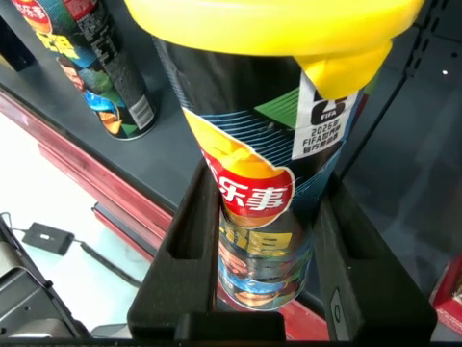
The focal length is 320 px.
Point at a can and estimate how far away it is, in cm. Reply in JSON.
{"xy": [71, 23], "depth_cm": 23.0}
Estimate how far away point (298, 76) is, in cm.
5.9
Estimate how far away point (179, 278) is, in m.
0.08
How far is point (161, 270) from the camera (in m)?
0.08
